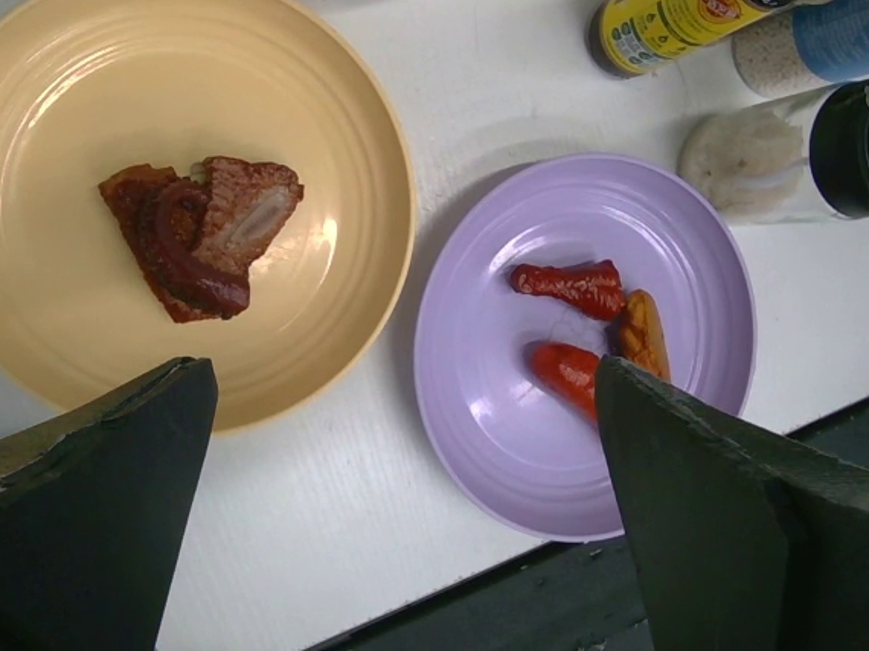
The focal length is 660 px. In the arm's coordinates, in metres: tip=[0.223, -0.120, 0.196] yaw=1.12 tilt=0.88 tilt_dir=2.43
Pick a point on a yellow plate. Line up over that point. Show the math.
Yellow plate: at (159, 64)
Spot straight below the gripper: (300, 318)
Error right in the picture ≈ -0.062 m
Error up in the picture ≈ 0.113 m
Picture right, in the arm's axes = (cos(yaw), sin(yaw)) = (cos(1.12), sin(1.12)) = (0.436, 0.900)
Picture up, in the arm's axes = (-sin(yaw), cos(yaw)) = (-0.900, 0.436)
Move = error right × picture right + error up × picture up = -0.062 × (0.436, 0.900) + 0.113 × (-0.900, 0.436) = (-0.129, -0.007) m
Target = tip + move = (0.223, -0.120) + (-0.129, -0.007) = (0.094, -0.127) m
Distance to move = √((-0.129)² + (-0.007)²) = 0.129 m
Lined up before moving (within 0.02 m)? 0.129 ≥ 0.02, so no
